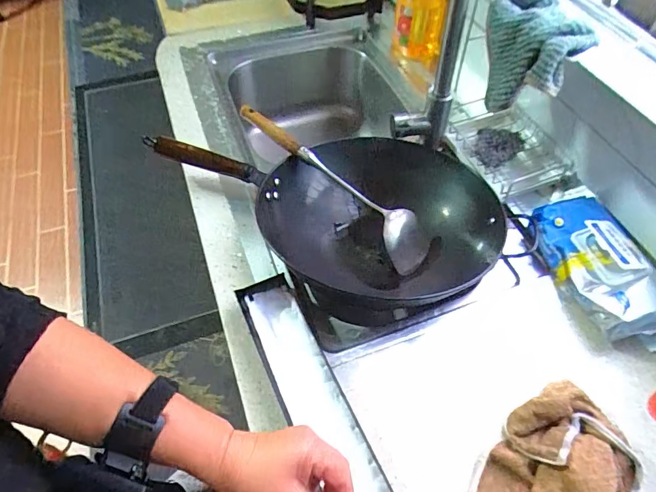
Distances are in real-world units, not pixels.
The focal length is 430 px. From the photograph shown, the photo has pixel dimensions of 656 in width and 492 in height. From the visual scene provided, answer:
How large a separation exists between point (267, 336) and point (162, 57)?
2.675 feet

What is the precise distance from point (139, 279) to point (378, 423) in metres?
1.48

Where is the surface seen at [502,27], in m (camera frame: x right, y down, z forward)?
(0.224, -0.281, 0.550)

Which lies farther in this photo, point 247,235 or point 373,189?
point 373,189

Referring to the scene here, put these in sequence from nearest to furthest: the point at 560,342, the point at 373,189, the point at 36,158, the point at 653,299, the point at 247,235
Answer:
1. the point at 653,299
2. the point at 560,342
3. the point at 247,235
4. the point at 373,189
5. the point at 36,158

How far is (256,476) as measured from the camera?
34.9 cm

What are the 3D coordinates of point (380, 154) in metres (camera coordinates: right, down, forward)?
(0.096, -0.167, 0.793)

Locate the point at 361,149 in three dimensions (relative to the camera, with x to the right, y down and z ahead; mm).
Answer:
(61, -175, 789)

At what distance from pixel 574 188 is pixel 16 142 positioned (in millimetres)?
2691

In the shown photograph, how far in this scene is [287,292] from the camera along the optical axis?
60.5 cm

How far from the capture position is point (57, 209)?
2011mm

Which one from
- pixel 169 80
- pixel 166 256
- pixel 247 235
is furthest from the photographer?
pixel 166 256

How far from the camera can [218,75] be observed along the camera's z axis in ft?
3.46

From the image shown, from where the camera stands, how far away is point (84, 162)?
223.4 centimetres

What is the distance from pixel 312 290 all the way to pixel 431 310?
0.559 feet

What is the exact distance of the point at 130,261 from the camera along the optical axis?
1747mm

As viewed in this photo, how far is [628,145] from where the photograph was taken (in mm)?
597

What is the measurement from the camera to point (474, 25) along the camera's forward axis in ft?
2.09

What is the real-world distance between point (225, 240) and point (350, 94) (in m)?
0.55

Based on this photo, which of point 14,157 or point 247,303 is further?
point 14,157

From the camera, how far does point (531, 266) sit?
636 millimetres

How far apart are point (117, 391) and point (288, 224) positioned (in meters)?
0.37
